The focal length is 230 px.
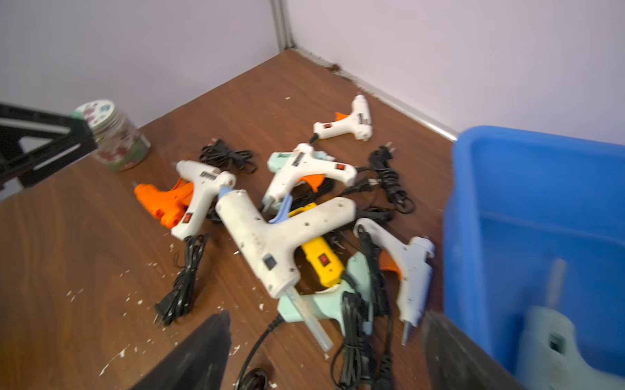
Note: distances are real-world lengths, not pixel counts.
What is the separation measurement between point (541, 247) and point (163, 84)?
77.3 cm

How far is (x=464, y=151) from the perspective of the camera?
262 mm

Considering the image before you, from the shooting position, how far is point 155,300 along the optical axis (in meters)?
0.327

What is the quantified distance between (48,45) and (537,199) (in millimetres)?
795

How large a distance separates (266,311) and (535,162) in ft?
1.219

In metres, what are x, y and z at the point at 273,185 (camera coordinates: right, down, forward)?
(-0.059, -0.014, 0.362)

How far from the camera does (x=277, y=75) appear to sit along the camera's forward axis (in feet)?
2.100

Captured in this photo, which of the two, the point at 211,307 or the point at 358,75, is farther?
the point at 358,75

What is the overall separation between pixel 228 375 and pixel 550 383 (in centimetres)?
32.2

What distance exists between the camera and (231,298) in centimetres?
32.1

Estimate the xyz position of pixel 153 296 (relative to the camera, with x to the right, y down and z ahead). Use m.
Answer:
(-0.223, 0.133, 0.330)

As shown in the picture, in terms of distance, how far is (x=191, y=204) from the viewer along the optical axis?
354 mm

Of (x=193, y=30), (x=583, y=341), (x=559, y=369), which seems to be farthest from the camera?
(x=193, y=30)

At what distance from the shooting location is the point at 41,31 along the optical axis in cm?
39.7

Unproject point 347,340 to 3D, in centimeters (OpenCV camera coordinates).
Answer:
(3.8, 14.7, 25.0)

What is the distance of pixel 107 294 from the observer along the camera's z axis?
1.106ft

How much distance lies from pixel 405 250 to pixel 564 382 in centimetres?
17.1

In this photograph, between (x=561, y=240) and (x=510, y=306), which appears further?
(x=561, y=240)

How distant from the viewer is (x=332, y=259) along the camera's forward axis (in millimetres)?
299

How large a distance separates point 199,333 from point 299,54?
29.50 inches

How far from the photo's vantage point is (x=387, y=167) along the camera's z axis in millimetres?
411

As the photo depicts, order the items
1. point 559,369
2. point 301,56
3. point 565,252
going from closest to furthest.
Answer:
point 559,369
point 565,252
point 301,56

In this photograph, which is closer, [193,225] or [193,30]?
[193,225]
